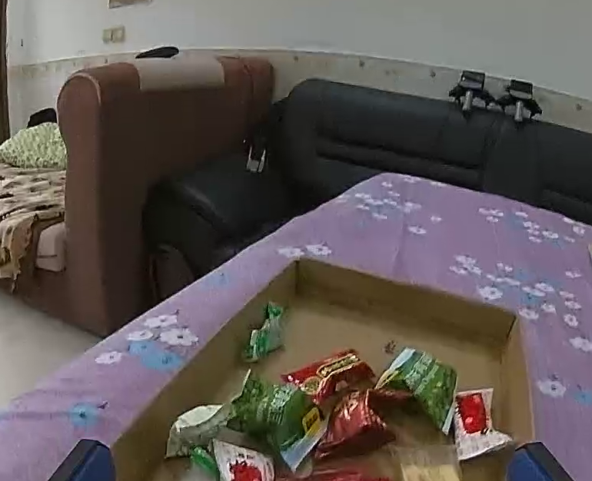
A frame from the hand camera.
> Tell me if point (336,61) is farther away than point (336,426). Yes or no?
Yes.
> Tell me if point (364,194) is farther away than point (264,108). Yes or no?
No.
> Tell me if point (432,211) is farther away than point (146,180). Yes or no?
No.
> Give me the depth of point (580,143). Give it in metres.
1.43 meters.
